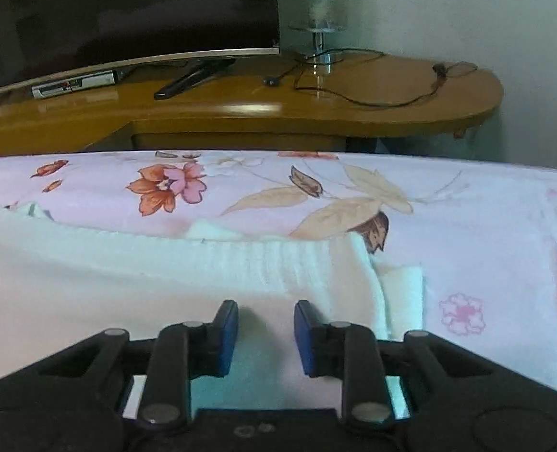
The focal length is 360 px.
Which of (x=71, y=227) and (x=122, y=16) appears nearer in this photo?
(x=71, y=227)

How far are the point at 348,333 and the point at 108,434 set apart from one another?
0.229 ft

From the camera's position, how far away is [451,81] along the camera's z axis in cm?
65.2

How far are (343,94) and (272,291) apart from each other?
1.684 feet

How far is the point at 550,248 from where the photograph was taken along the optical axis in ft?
0.62

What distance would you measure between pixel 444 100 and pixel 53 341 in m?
0.67

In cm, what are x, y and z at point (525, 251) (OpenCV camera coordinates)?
(15.9, 1.6, 18.9)

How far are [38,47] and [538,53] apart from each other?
4.173ft

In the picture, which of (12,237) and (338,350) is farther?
(12,237)

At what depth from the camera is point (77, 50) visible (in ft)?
2.14

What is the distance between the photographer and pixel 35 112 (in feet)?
2.33

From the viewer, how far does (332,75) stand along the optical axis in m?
0.67

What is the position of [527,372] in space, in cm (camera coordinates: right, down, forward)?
(12.2, 7.1, 13.1)

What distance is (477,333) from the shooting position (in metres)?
0.15

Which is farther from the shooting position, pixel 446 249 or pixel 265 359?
pixel 446 249

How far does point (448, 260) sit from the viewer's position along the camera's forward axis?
0.19 metres

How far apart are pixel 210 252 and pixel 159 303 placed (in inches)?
1.85

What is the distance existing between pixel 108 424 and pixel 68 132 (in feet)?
2.39

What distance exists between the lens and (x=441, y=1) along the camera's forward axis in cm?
66.4

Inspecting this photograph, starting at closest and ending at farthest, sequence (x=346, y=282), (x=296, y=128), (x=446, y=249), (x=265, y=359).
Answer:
(x=265, y=359) → (x=346, y=282) → (x=446, y=249) → (x=296, y=128)

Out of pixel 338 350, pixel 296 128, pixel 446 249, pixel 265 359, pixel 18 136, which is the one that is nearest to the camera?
pixel 338 350

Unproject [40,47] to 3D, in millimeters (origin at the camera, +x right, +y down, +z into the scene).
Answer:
(-579, -440, 646)

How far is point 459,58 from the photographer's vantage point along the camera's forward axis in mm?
746
